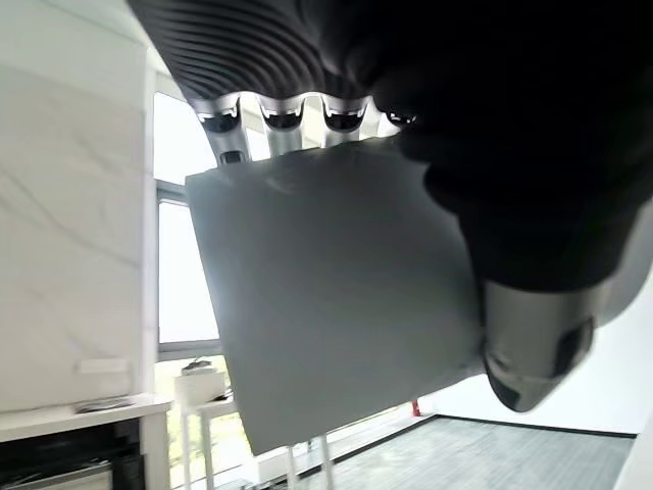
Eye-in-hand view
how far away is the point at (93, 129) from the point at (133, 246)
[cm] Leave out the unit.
52.8
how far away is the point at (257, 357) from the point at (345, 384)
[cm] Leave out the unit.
2.5
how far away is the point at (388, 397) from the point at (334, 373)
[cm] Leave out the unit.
1.6
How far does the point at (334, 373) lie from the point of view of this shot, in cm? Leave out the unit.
8.7
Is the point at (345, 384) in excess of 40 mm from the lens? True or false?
true
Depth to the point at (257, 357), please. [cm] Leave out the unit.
8.4
